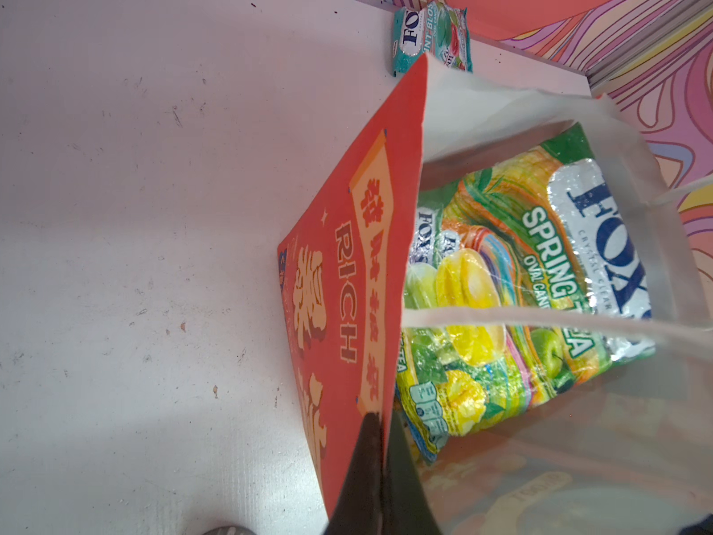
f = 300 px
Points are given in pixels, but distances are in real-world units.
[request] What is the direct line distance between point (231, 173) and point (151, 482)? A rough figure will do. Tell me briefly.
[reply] Estimated: 27 cm.
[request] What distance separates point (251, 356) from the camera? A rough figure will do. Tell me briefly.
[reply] Somewhere near 31 cm.
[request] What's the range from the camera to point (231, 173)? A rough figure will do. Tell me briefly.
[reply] Looks like 33 cm.
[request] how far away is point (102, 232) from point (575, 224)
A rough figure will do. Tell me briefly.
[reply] Close to 36 cm.
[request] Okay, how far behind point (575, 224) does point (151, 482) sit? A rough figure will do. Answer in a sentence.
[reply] Point (151, 482) sits 13 cm further back.
